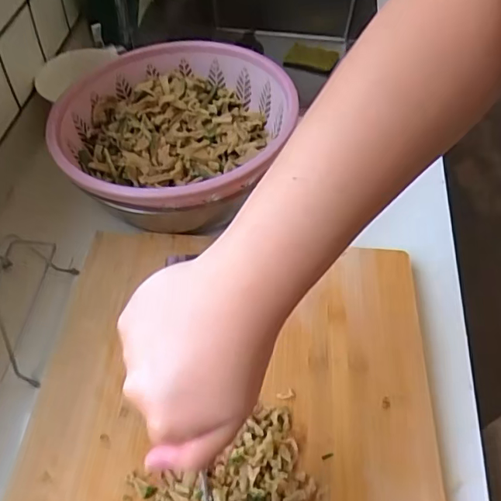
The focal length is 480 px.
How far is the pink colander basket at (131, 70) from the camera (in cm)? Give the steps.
Endpoints: (46, 120), (297, 120)
True size: about 30.3 cm
Size in the image = 297 - 46 = 251 px
Depth = focal length * true size / size in the image = 480 * 30.3 / 251 = 57.9 cm
